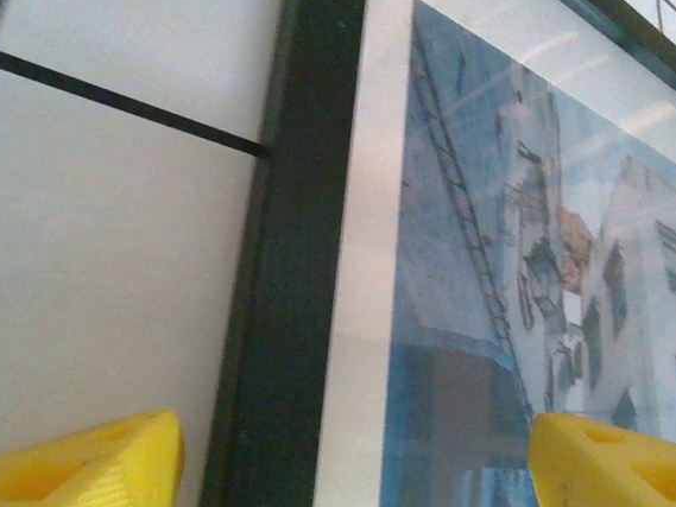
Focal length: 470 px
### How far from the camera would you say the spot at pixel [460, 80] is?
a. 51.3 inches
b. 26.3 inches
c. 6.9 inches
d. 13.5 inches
c. 6.9 inches

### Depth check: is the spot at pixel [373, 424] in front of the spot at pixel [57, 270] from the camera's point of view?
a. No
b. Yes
a. No

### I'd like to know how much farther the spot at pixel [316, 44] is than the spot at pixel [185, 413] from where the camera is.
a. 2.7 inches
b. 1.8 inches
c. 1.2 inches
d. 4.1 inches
c. 1.2 inches

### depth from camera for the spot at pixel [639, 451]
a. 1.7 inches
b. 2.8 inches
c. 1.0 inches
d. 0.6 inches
b. 2.8 inches

